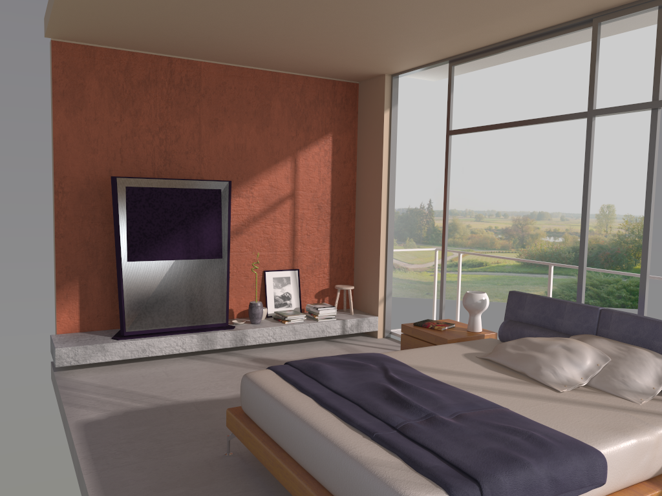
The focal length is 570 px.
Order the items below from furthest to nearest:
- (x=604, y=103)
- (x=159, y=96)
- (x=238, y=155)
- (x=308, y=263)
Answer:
1. (x=604, y=103)
2. (x=308, y=263)
3. (x=238, y=155)
4. (x=159, y=96)

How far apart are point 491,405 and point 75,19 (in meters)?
4.51

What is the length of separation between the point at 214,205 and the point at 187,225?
356 mm

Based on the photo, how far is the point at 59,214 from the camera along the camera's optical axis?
18.6 feet

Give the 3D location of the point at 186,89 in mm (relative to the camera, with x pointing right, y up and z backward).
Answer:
(-1554, 1707, -6168)

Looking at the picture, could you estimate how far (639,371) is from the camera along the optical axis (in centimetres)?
341

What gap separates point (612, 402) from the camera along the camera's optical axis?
323 cm

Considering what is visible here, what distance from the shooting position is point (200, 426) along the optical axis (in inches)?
165

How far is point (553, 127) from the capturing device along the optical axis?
22348mm

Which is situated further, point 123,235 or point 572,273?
point 572,273

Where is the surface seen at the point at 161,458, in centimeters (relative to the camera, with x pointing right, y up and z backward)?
(-108, -135, -366)

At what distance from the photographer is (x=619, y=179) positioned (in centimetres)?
2209

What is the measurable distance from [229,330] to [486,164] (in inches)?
741

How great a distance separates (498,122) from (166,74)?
61.9 ft

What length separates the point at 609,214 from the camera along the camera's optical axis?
22.2 metres

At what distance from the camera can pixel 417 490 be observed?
7.28 feet

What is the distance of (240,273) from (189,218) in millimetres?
1062

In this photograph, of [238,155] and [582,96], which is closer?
[238,155]

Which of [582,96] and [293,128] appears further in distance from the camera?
[582,96]

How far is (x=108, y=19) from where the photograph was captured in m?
4.87

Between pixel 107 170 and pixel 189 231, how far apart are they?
1028mm

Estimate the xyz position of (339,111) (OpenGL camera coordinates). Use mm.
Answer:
(108, 1698, -7120)

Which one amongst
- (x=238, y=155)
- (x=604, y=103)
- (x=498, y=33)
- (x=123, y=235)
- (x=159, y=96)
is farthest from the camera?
(x=604, y=103)
